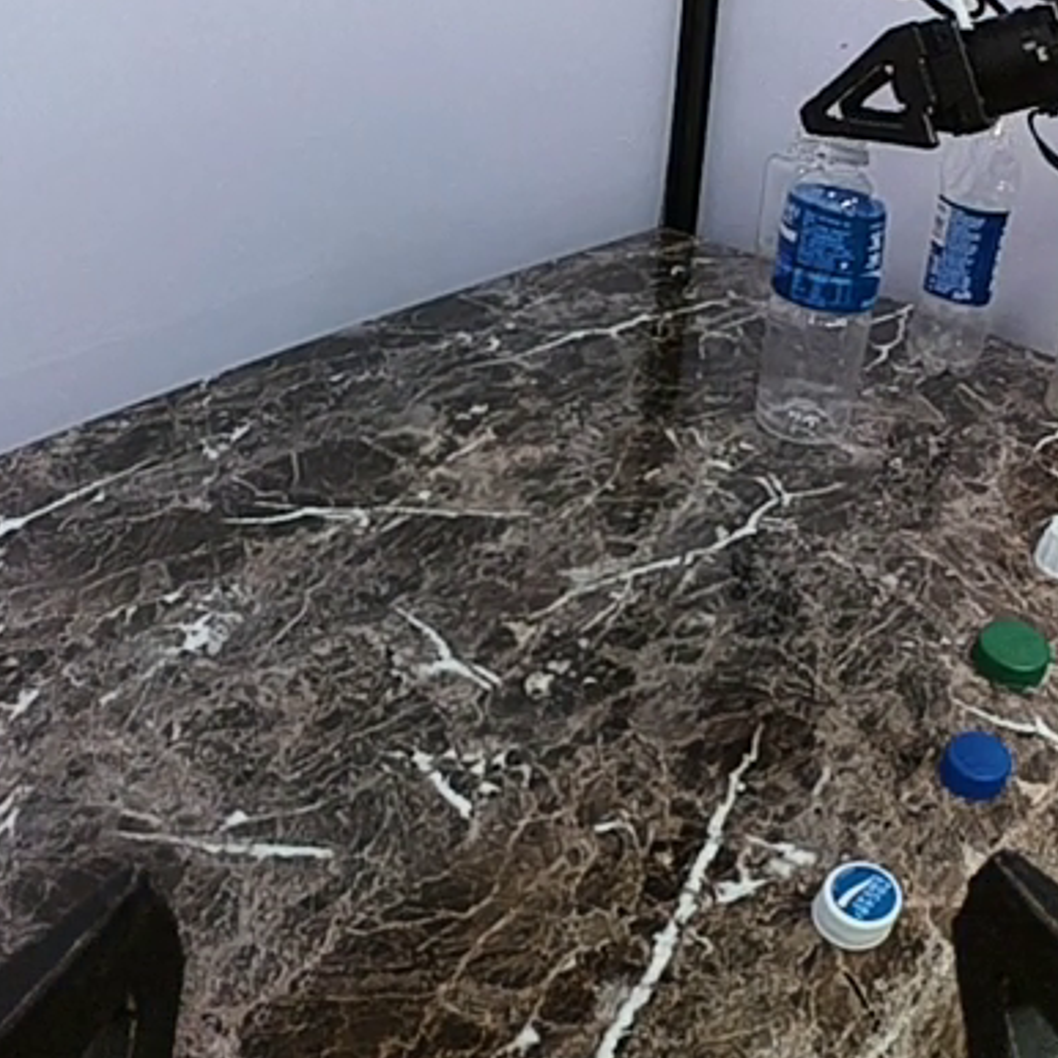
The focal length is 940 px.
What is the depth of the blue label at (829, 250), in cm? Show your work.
True span ≈ 7.6 cm
Edges: (822, 310), (838, 188)
Span in pixels = sqrt((838 - 822)^2 + (310 - 188)^2) = 123 px
Depth = focal length * true span / span in pixels = 940 * 7.6 / 123 = 58.1 cm
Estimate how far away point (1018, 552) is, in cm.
50.0
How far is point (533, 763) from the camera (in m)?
0.362
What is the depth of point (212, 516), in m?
0.498
